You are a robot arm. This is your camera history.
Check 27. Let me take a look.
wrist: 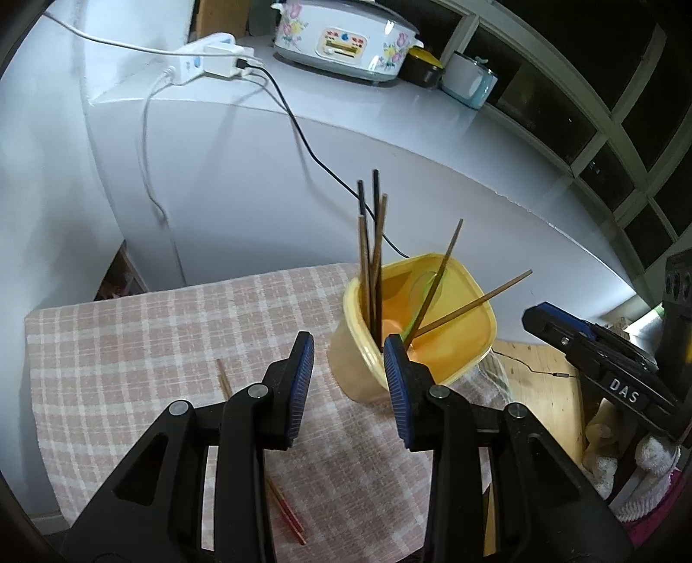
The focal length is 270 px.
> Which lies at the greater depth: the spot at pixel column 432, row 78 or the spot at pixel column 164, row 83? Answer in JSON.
{"estimate": "spot at pixel column 432, row 78"}
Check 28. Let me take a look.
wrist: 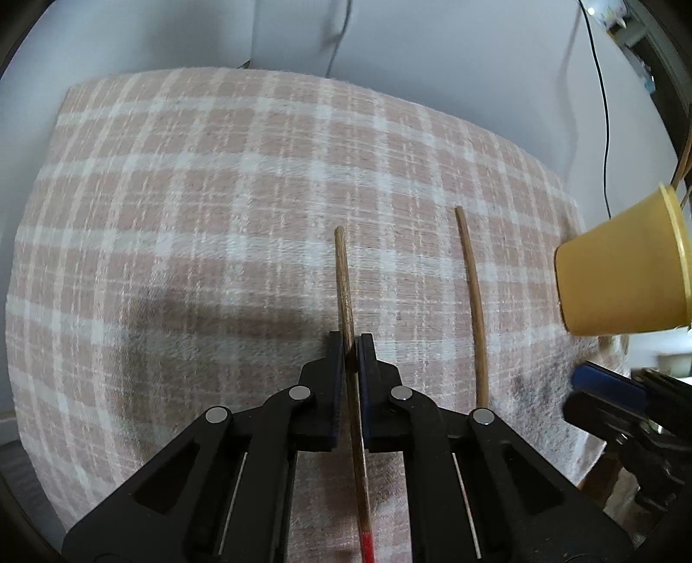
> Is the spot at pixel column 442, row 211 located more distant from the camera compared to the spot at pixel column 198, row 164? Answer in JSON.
{"estimate": true}
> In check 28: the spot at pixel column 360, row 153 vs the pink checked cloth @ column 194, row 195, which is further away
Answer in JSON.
{"estimate": "spot at pixel column 360, row 153"}
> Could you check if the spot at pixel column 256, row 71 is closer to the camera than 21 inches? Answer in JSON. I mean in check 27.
{"estimate": true}
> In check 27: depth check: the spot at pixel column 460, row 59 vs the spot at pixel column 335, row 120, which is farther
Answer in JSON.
{"estimate": "spot at pixel column 460, row 59"}
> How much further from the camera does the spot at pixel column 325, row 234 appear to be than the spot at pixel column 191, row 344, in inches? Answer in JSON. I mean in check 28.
{"estimate_in": 1.0}
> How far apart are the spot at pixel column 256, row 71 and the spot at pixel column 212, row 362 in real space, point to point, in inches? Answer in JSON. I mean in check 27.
{"estimate_in": 16.3}
